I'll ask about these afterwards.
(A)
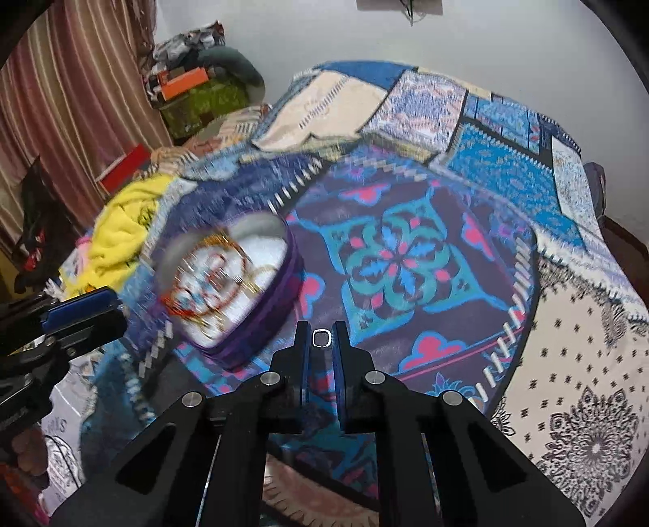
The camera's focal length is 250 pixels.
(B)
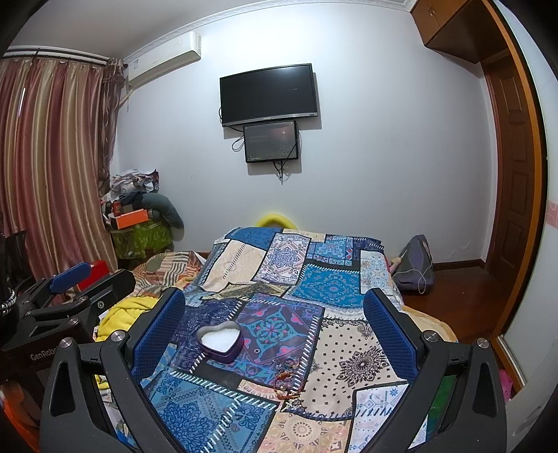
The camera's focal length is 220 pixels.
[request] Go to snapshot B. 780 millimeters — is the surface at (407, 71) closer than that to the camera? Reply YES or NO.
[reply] NO
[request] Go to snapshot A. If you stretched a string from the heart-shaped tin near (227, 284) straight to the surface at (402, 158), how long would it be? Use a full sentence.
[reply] The Euclidean distance from the heart-shaped tin near (227, 284) to the surface at (402, 158) measures 200 millimeters.
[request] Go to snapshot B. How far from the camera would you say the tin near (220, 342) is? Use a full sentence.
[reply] The tin near (220, 342) sits 393 millimeters from the camera.
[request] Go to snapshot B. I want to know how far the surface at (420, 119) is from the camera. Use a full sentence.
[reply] The distance between the camera and the surface at (420, 119) comes out to 1196 millimeters.
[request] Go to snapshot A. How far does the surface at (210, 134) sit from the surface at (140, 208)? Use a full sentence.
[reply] The Euclidean distance from the surface at (140, 208) to the surface at (210, 134) measures 674 millimeters.
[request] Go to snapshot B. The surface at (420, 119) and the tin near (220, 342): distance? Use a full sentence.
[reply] The distance separating the surface at (420, 119) and the tin near (220, 342) is roughly 1829 millimeters.
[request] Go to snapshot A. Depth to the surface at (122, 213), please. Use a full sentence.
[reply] Measured from the camera, the surface at (122, 213) is 364 millimeters away.
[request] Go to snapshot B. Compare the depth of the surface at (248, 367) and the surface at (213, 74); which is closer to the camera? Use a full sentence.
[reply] Looking at the surface at (248, 367) and the surface at (213, 74), what sits nearer the lens is the surface at (248, 367).
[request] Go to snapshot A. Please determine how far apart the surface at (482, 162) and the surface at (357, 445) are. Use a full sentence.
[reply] Between the surface at (482, 162) and the surface at (357, 445), the distance is 431 millimeters.
